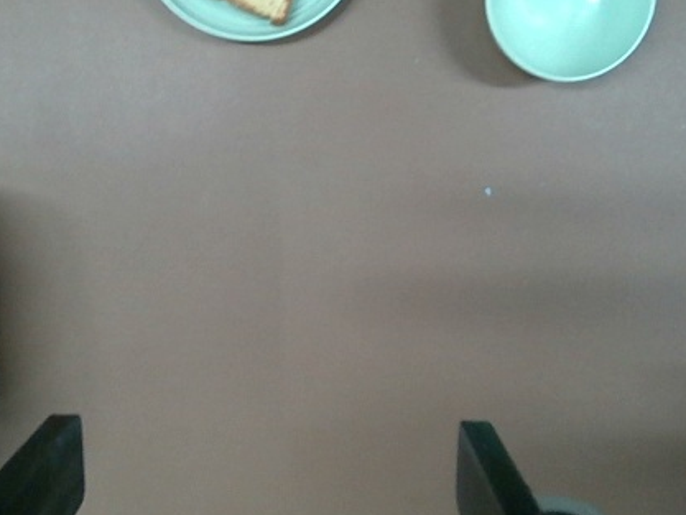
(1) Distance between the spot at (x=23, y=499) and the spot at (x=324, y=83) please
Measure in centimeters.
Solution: About 48.1 cm, straight-line.
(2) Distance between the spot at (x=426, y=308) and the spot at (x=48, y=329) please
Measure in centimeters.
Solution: About 35.5 cm, straight-line.
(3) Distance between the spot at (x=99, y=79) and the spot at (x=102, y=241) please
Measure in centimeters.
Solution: About 14.6 cm, straight-line.
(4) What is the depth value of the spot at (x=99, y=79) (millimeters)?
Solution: Looks like 546 mm.
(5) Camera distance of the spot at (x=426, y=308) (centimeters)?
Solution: Roughly 60.2 cm from the viewpoint.
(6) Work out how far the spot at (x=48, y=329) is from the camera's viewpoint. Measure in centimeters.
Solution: That's 59.1 cm.
